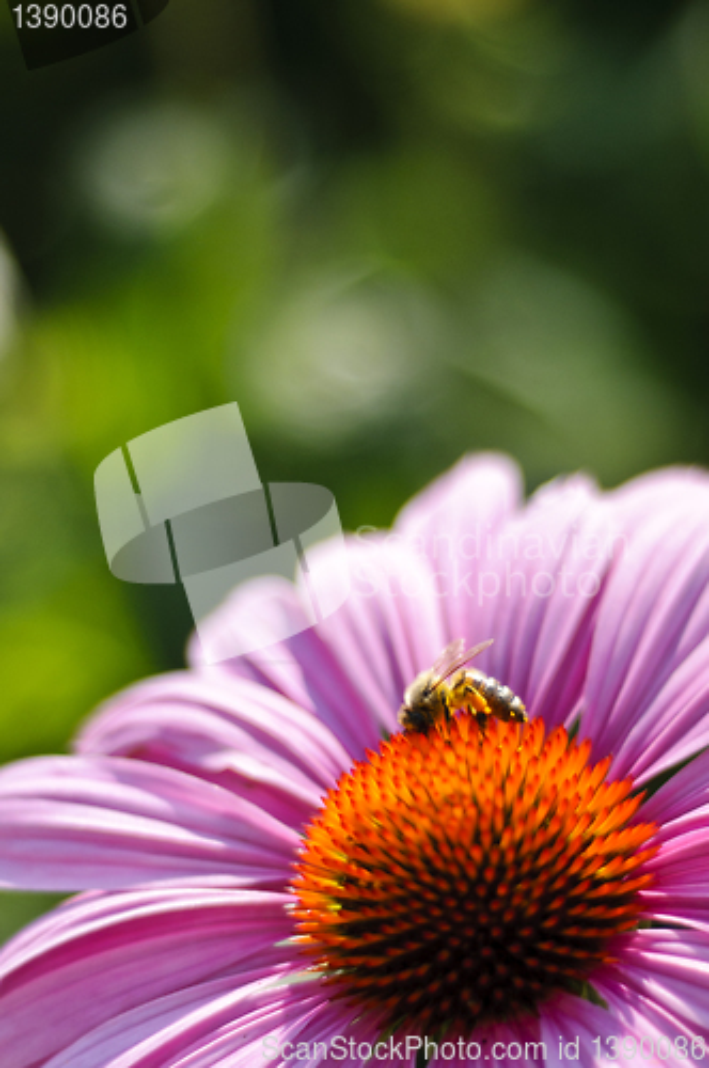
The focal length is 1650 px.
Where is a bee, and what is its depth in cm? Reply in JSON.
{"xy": [458, 693], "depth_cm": 17.4}
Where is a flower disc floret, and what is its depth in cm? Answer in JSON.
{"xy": [468, 874], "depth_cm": 16.0}
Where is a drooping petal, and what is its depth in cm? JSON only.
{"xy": [225, 737], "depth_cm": 18.4}
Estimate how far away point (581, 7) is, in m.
0.21
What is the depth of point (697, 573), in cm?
17.1
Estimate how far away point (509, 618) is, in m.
0.19
